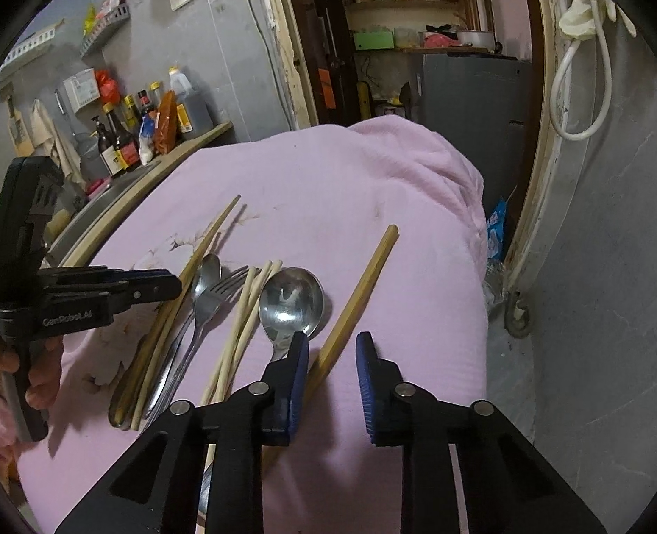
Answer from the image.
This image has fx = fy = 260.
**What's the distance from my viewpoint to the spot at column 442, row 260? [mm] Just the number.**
162

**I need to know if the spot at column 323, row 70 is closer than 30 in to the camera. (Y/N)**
N

